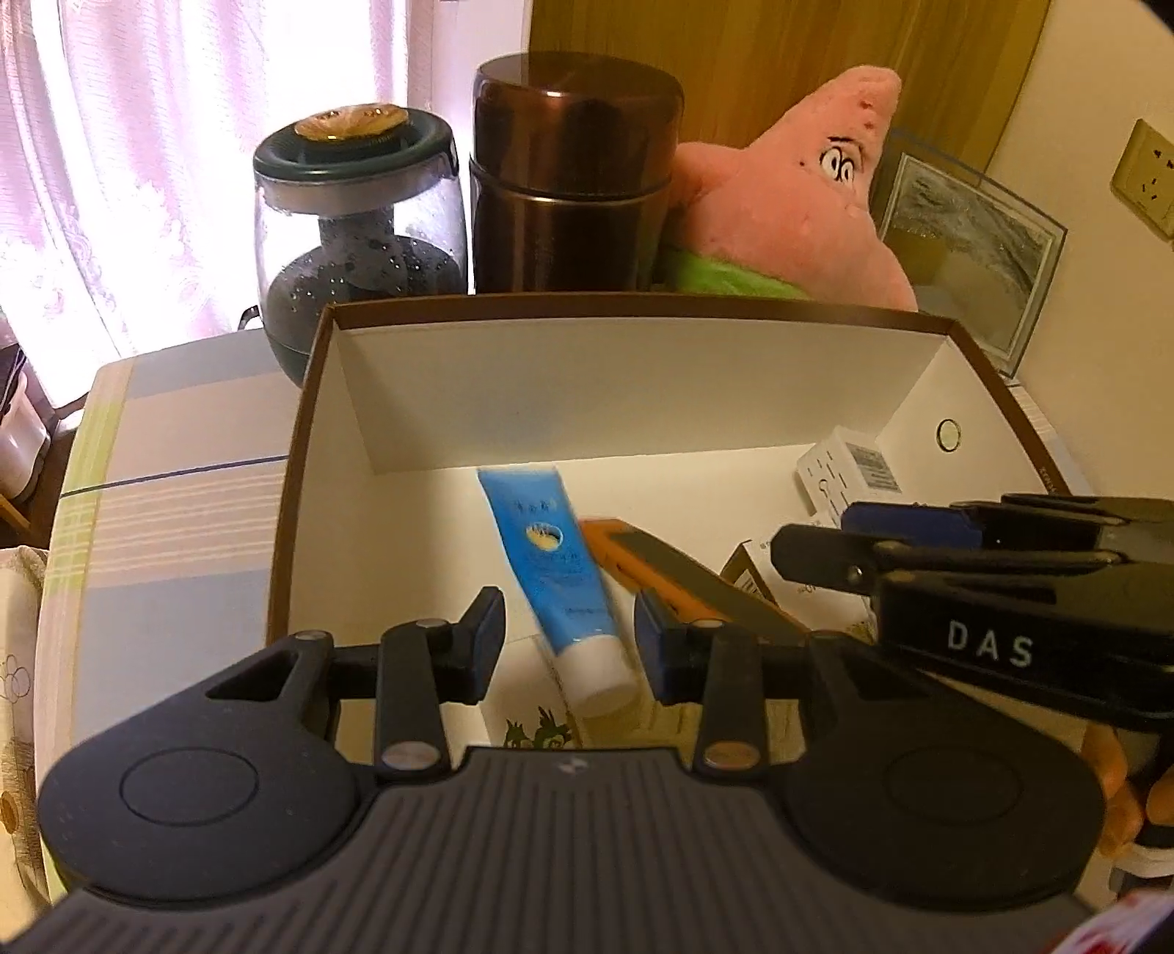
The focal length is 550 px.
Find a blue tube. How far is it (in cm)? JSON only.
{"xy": [556, 571], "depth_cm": 26.1}
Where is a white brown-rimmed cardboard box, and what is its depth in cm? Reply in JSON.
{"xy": [674, 412], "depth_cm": 29.0}
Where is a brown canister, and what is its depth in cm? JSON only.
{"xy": [572, 133], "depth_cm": 21.8}
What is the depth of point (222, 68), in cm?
69.9
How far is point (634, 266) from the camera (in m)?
0.287
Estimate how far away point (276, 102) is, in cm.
82.4
